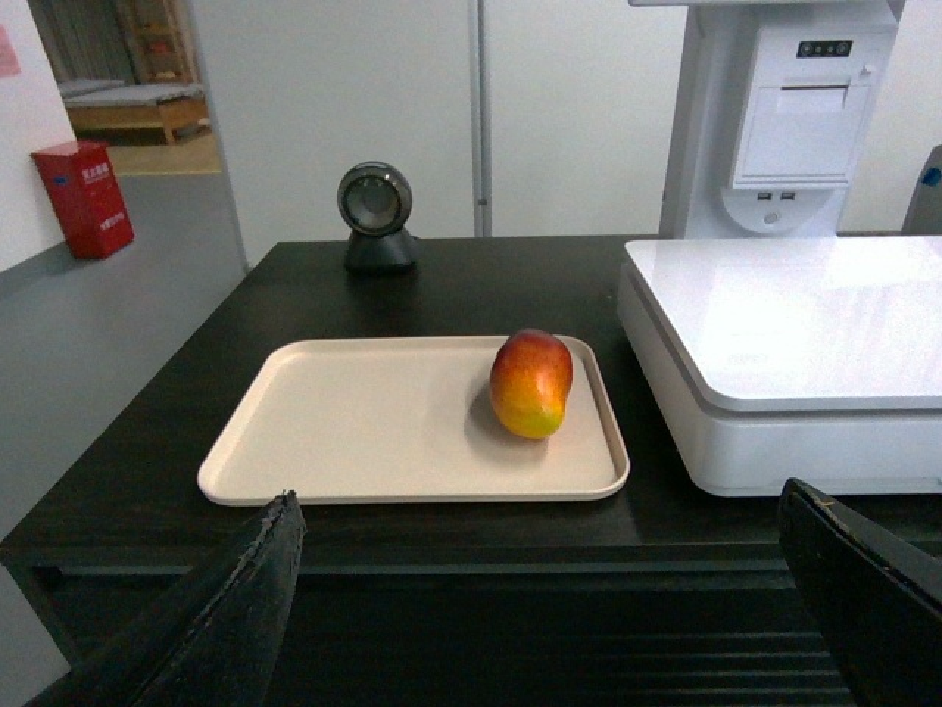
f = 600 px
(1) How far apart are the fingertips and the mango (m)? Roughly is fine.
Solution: 0.33
